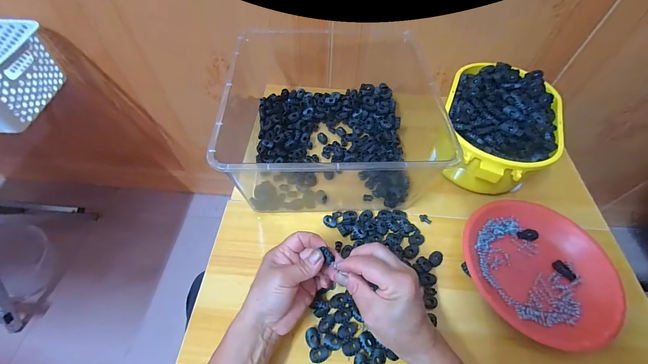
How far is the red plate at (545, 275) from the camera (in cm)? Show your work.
Opposite edges: (478, 209), (611, 341)
Real size ≈ 25.9 cm
Apparent size = sqrt((611 - 478)^2 + (341 - 209)^2) = 187 px
Focal length ≈ 280 px
Depth = focal length * real size / apparent size = 280 * 25.9 / 187 = 38.8 cm
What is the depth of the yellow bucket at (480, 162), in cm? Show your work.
Opposite edges: (495, 63), (495, 194)
Real size ≈ 21.7 cm
Apparent size = 194 - 63 = 131 px
Depth = focal length * real size / apparent size = 280 * 21.7 / 131 = 46.4 cm
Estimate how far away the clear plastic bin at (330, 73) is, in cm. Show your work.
Opposite edges: (205, 153), (461, 152)
Real size ≈ 44.9 cm
Apparent size = sqrt((461 - 205)^2 + (153 - 152)^2) = 256 px
Depth = focal length * real size / apparent size = 280 * 44.9 / 256 = 49.1 cm
